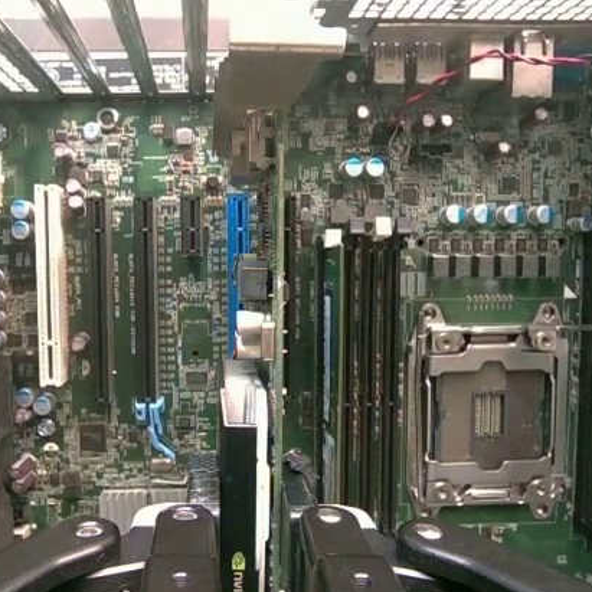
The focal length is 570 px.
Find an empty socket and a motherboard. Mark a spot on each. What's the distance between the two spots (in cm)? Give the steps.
Empty socket: pixel (484, 409), depth ≈ 26.0 cm
Motherboard: pixel (180, 376), depth ≈ 25.7 cm
Gap across the image ≈ 14.1 cm
Depth gap = 26.0 − 25.7 = 0.3 cm
Distance = √(gap across the image² + depth gap²) = √(14.1² + 0.3²) = 14.1 cm
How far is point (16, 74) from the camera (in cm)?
21.3
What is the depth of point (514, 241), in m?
0.257
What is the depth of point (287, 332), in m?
0.254
